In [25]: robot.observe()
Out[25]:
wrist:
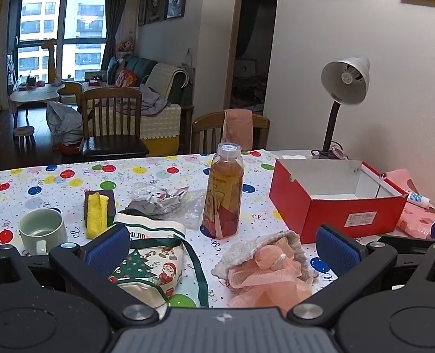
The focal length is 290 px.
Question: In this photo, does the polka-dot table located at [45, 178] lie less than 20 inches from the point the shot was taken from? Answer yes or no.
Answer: no

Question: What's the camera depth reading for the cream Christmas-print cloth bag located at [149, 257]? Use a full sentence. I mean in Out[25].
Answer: The distance from the camera to the cream Christmas-print cloth bag located at [149, 257] is 17.2 inches.

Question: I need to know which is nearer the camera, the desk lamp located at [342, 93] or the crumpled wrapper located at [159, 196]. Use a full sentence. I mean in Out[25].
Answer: When the desk lamp located at [342, 93] and the crumpled wrapper located at [159, 196] are compared by distance to the camera, the closer is the crumpled wrapper.

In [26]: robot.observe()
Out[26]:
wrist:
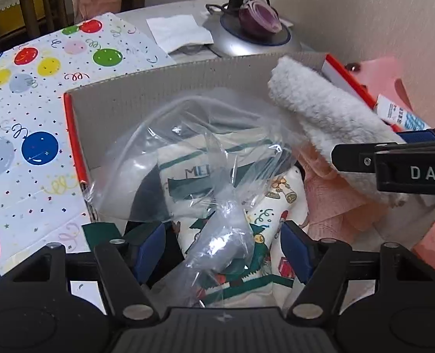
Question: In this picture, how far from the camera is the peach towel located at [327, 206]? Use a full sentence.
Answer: The peach towel located at [327, 206] sits 9.2 inches from the camera.

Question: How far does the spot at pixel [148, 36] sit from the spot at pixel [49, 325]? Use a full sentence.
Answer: Taking depth into account, the spot at pixel [49, 325] and the spot at pixel [148, 36] are 18.0 inches apart.

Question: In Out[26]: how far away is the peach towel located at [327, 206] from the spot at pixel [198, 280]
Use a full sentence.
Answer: Measured in 3D, the distance from the spot at pixel [198, 280] to the peach towel located at [327, 206] is 5.2 inches.

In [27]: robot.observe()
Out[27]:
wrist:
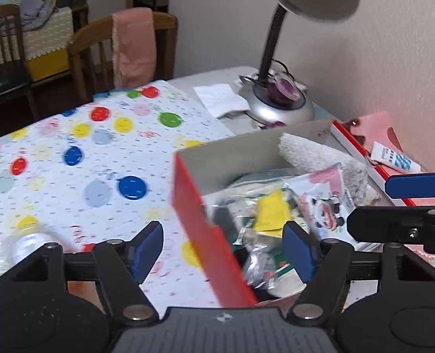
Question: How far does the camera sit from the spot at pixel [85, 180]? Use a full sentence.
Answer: The camera is separated from the spot at pixel [85, 180] by 17.2 inches.

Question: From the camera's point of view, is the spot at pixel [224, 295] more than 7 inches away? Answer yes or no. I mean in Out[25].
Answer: yes

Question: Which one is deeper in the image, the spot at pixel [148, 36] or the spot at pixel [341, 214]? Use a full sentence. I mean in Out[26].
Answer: Out of the spot at pixel [341, 214] and the spot at pixel [148, 36], the one further from the camera is the spot at pixel [148, 36].

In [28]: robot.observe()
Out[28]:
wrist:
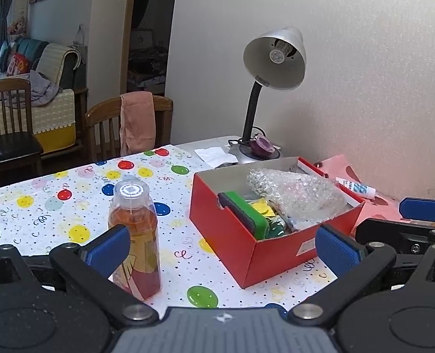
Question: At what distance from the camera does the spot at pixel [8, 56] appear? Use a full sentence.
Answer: From the viewpoint of this photo, the spot at pixel [8, 56] is 115.6 inches away.

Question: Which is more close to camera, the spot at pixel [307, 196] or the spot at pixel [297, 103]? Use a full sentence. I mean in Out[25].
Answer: Out of the spot at pixel [307, 196] and the spot at pixel [297, 103], closest to the camera is the spot at pixel [307, 196].

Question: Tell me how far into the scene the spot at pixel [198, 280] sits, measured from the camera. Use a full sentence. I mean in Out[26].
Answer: In camera coordinates, the spot at pixel [198, 280] has a depth of 6.4 inches.

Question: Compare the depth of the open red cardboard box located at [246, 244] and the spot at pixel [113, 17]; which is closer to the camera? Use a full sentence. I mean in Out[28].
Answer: Comparing the open red cardboard box located at [246, 244] with the spot at pixel [113, 17], the nearer to the camera is the open red cardboard box located at [246, 244].

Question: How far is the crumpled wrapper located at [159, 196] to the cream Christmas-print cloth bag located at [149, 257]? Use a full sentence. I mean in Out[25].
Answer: Measured in 3D, the distance from the crumpled wrapper located at [159, 196] to the cream Christmas-print cloth bag located at [149, 257] is 8.9 inches.

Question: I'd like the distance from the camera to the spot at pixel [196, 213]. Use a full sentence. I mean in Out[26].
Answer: The camera is separated from the spot at pixel [196, 213] by 7.7 inches.

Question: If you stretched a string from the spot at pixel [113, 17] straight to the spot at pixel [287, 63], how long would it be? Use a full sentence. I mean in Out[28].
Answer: distance from the spot at pixel [113, 17] to the spot at pixel [287, 63] is roughly 73.0 inches

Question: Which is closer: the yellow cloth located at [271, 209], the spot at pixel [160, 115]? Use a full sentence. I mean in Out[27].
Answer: Between the yellow cloth located at [271, 209] and the spot at pixel [160, 115], the one more in the foreground is the yellow cloth located at [271, 209].

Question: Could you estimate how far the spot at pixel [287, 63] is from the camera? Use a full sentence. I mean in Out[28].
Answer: The range from the camera to the spot at pixel [287, 63] is 23.6 inches.

